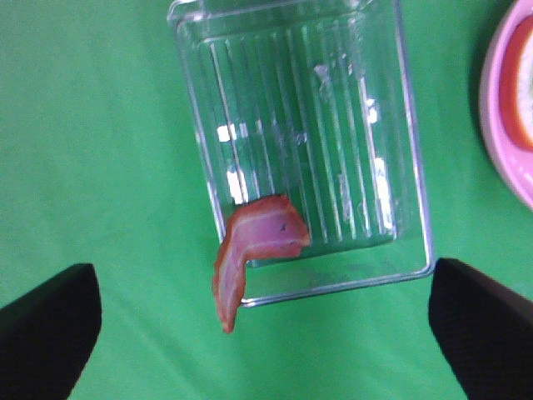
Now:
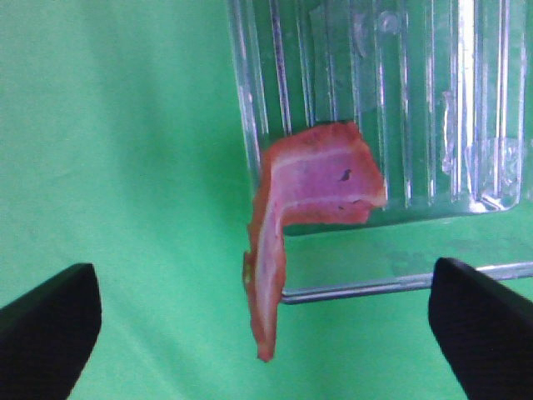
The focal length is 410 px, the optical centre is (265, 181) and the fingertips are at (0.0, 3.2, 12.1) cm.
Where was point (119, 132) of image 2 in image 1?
[137, 209]
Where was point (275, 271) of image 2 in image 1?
[235, 288]
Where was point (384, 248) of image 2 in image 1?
[309, 271]
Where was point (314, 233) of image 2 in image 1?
[268, 265]
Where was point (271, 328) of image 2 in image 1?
[232, 316]
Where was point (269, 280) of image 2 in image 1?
[230, 292]
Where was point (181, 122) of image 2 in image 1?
[176, 201]
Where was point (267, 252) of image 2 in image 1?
[229, 277]
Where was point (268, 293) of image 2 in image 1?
[230, 300]
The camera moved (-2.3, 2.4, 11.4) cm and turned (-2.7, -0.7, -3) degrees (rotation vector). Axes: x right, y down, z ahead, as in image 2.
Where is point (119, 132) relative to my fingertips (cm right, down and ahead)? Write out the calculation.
In image 1: (137, 209)
Lens distortion: small
With the camera's turn undone = (137, 209) rotated by (2.7, 0.7, 3) degrees = (142, 183)
Parallax in y = 183 - 132 = 51 px
Pixels from centre = 183 - 181 = 2 px
Depth = (focal length × move down - pixels from centre × move ahead) / parallax = (410 × 2.4 - 2 × 11.4) / 51 = (984 - 22.8) / 51 = 961.2 / 51 = 18.8 cm
Right of the camera = (x - centre x) × depth / focal length = (119 - 265) × 18.8 / 410 = -6.7 cm
Down from the camera = (y - centre y) × depth / focal length = (132 - 181) × 18.8 / 410 = -2.2 cm
From the fingertips = (right, down, depth) - fingertips = (-6.7, -2.2, 18.8) - (0.0, 3.2, 12.1) = (-6.7, -5.4, 6.7) cm
Between the fingers? no
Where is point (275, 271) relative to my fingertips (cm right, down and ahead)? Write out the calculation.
In image 1: (235, 288)
Lens distortion: small
With the camera's turn undone = (235, 288) rotated by (2.7, 0.7, 3) degrees = (235, 266)
Parallax in x = 235 - 275 = -40 px
Pixels from centre = 235 - 265 = -30 px
Depth = (focal length × move right - pixels from centre × move ahead) / parallax = (410 × (-2.3) - (-30) × 11.4) / (-40) = (-943 - (-342)) / (-40) = -601 / (-40) = 15.0 cm
Right of the camera = (x - centre x) × depth / focal length = (275 - 265) × 15.0 / 410 = 0.4 cm
Down from the camera = (y - centre y) × depth / focal length = (271 - 181) × 15.0 / 410 = 3.3 cm
From the fingertips = (right, down, depth) - fingertips = (0.4, 3.3, 15.0) - (0.0, 3.2, 12.1) = (0.4, 0.1, 2.9) cm
Between the fingers? no
